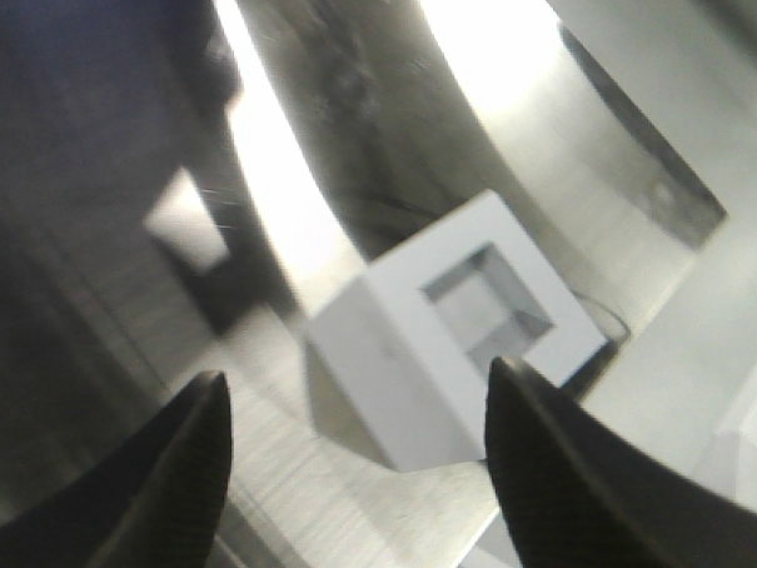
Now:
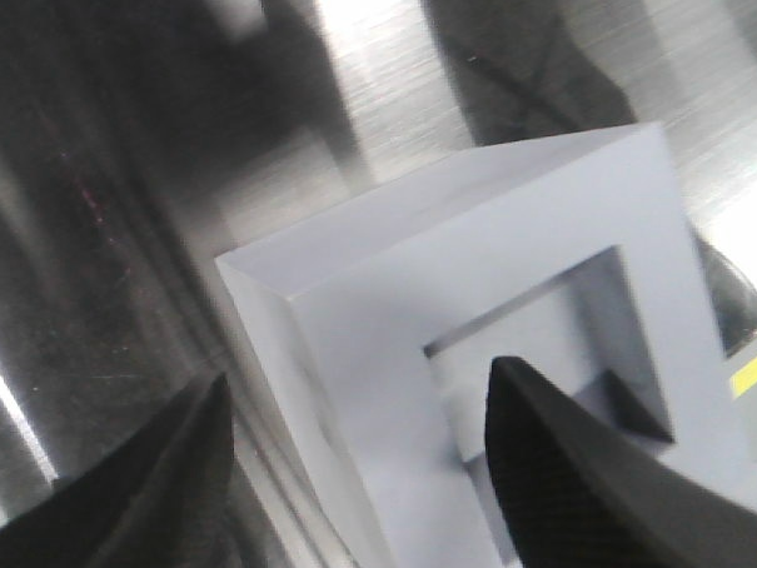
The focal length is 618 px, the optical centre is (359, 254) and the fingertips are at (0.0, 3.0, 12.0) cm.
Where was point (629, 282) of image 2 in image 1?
[506, 258]
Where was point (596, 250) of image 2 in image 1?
[483, 244]
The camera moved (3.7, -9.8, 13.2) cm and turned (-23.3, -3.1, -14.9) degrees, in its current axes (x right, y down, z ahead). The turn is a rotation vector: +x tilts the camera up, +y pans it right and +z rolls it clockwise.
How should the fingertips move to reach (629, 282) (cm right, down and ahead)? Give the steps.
Same point in image 1: (506, 258)
Lens distortion: small
With the camera's turn undone = (506, 258) rotated by (23.3, 3.1, 14.9) degrees = (582, 42)
Parallax in y = 42 - 282 = -240 px
Pixels from centre = 42 - 254 = -212 px
Depth = (focal length * move down - pixels from centre * move ahead) / parallax = (618 * (-9.8) - (-212) * 13.2) / (-240) = (-6056.4 - (-2798.4)) / (-240) = -3258 / (-240) = 13.6 cm
Right of the camera = (x - centre x) * depth / focal length = (629 - 359) * 13.6 / 618 = 5.9 cm
Down from the camera = (y - centre y) * depth / focal length = (282 - 254) * 13.6 / 618 = 0.6 cm
From the fingertips = (right, down, depth) - fingertips = (5.9, 0.6, 13.6) - (0.0, 3.0, 12.0) = (5.9, -2.4, 1.6) cm
Between the fingers? no
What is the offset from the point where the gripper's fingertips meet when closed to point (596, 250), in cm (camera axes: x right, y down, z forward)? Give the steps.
Same point in image 1: (483, 244)
Lens distortion: small
With the camera's turn undone = (483, 244) rotated by (23.3, 3.1, 14.9) degrees = (563, 19)
Parallax in y = 19 - 250 = -231 px
Pixels from centre = 19 - 254 = -235 px
Depth = (focal length * move down - pixels from centre * move ahead) / parallax = (618 * (-9.8) - (-235) * 13.2) / (-231) = (-6056.4 - (-3102)) / (-231) = -2954.4 / (-231) = 12.8 cm
Right of the camera = (x - centre x) * depth / focal length = (596 - 359) * 12.8 / 618 = 4.9 cm
Down from the camera = (y - centre y) * depth / focal length = (250 - 254) * 12.8 / 618 = -0.1 cm
From the fingertips = (right, down, depth) - fingertips = (4.9, -0.1, 12.8) - (0.0, 3.0, 12.0) = (4.9, -3.1, 0.8) cm
Between the fingers? no
